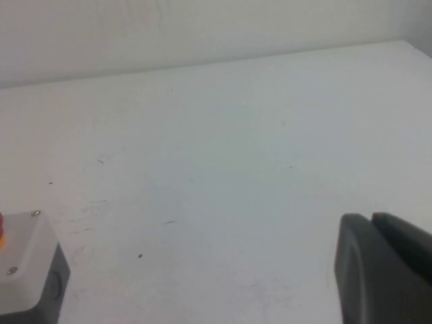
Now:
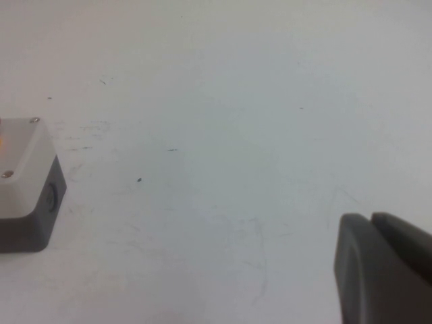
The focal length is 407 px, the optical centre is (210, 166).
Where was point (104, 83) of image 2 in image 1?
[102, 162]
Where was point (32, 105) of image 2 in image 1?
[34, 192]
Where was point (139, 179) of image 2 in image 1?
[140, 255]
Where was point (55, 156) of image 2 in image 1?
[57, 244]
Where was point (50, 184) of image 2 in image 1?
[53, 272]
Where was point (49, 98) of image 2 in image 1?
[50, 184]
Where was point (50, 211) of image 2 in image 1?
[55, 299]
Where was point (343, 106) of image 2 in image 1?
[329, 159]
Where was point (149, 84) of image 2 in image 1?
[144, 158]
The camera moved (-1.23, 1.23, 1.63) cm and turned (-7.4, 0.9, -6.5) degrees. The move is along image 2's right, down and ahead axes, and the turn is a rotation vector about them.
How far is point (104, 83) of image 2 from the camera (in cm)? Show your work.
In image 1: (102, 162)
Lens distortion: small
Without the rotation = (102, 162) rotated by (7.4, -0.9, 6.5) degrees = (98, 96)
Disparity in y = 96 - 83 = 13 px
Pixels from centre = 96 - 166 = -70 px
Depth = (focal length * move down - pixels from centre * move ahead) / disparity = (407 * 1.23 - (-70) * 1.63) / 13 = (500.61 - (-114.1)) / 13 = 614.71 / 13 = 47.3 cm
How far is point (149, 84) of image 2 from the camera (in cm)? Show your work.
In image 1: (144, 158)
Lens distortion: small
Without the rotation = (144, 158) rotated by (7.4, -0.9, 6.5) degrees = (141, 97)
Disparity in y = 97 - 84 = 13 px
Pixels from centre = 97 - 166 = -69 px
Depth = (focal length * move down - pixels from centre * move ahead) / disparity = (407 * 1.23 - (-69) * 1.63) / 13 = (500.61 - (-112.47)) / 13 = 613.08 / 13 = 47.2 cm
